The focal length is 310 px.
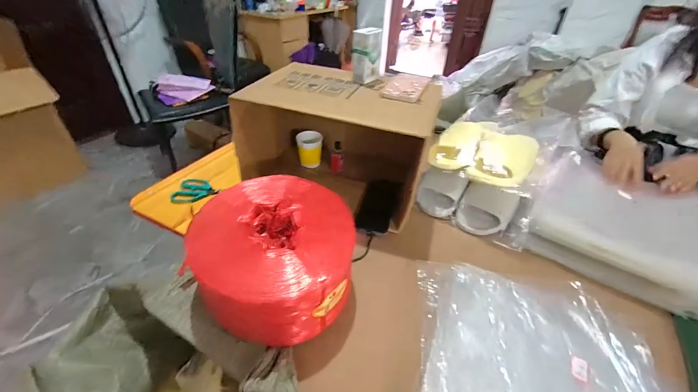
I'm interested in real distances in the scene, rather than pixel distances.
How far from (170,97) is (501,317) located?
2.180m

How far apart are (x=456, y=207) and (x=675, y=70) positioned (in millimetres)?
869

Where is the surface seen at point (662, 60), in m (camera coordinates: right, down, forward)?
(0.960, -0.414, 0.941)

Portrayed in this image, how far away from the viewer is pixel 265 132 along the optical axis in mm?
769

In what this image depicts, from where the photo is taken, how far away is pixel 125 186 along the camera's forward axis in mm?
1825

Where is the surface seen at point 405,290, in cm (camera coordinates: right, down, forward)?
(11.0, 18.7, 60.5)

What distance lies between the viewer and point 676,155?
1028 millimetres

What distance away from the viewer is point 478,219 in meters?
0.714

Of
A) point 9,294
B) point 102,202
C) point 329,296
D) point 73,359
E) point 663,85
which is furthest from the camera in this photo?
point 102,202

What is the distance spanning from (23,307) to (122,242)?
55.4 cm

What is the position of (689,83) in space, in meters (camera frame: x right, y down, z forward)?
(1.060, -0.351, 0.957)

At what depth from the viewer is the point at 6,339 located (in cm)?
121.7

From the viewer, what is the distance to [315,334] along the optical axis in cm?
48.5

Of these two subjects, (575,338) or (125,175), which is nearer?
(575,338)

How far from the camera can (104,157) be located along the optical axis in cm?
174.6

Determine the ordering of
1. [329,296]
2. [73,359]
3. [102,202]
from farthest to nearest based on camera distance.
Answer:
[102,202] > [73,359] > [329,296]

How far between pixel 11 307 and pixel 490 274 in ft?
5.823

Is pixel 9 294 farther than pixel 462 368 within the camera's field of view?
Yes

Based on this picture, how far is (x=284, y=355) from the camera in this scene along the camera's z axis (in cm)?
45.6

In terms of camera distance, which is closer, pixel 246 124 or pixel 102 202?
pixel 246 124

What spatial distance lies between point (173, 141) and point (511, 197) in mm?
2534

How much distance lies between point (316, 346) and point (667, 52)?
1.299m

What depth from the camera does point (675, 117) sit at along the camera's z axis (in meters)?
1.005
